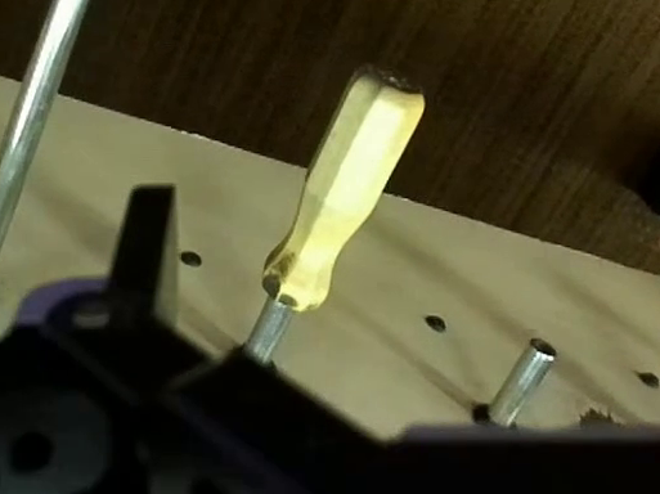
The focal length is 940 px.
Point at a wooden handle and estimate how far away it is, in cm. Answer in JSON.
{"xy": [382, 104], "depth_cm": 41.2}
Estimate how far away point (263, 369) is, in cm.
9.7
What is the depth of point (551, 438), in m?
0.097
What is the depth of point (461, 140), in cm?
143.1
